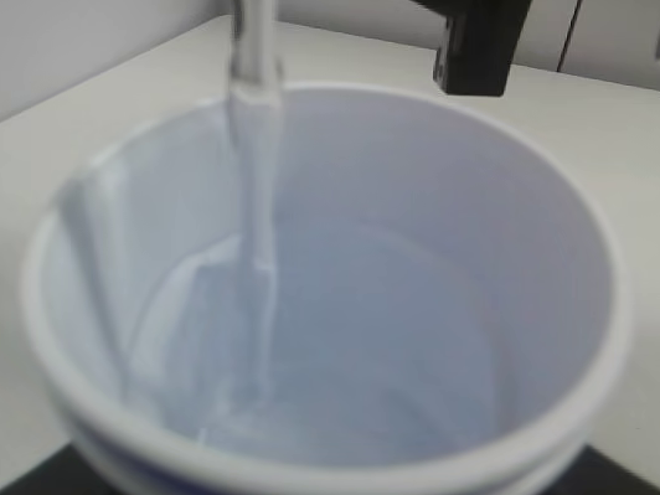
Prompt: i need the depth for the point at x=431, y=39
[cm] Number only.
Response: 62.6

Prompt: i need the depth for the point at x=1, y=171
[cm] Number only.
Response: 37.7

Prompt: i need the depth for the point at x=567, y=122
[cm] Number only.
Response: 50.8

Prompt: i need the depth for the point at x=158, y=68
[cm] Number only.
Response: 53.1

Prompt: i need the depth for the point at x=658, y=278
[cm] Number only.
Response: 34.7

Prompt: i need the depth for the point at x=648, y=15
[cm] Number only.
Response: 57.0

